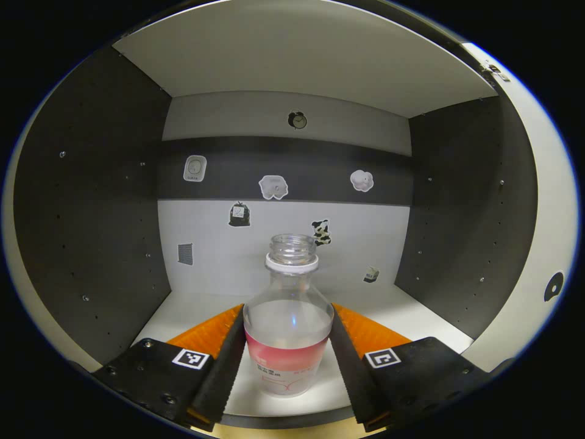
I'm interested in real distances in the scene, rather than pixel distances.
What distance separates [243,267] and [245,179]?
0.173m

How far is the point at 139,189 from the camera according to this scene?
0.720 feet

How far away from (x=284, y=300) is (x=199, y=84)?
0.376 m

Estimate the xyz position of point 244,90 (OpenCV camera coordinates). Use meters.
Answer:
(-0.084, -0.263, 0.270)

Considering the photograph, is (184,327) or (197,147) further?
(197,147)

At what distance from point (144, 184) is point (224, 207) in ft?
0.467

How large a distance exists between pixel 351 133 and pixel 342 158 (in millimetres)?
58

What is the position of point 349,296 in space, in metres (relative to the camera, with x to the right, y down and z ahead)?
(0.115, 0.173, 0.352)

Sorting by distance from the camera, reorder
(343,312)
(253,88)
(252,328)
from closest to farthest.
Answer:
(252,328), (343,312), (253,88)

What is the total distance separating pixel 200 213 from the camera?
30.2cm

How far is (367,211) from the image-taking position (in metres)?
0.340

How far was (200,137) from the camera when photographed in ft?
0.909

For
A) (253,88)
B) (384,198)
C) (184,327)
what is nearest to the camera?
(184,327)

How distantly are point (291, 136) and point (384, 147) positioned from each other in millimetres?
180

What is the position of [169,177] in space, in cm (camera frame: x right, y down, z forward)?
(-21.2, -8.4, 28.1)

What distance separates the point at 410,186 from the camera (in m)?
0.341

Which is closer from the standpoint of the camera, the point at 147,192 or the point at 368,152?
the point at 147,192

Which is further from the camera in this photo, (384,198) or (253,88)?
(384,198)

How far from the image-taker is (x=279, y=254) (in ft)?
0.363

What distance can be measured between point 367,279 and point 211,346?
36.2 centimetres

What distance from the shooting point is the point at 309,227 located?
33.1 cm

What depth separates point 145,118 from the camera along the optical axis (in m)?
0.189

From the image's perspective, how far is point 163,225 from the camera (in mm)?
294
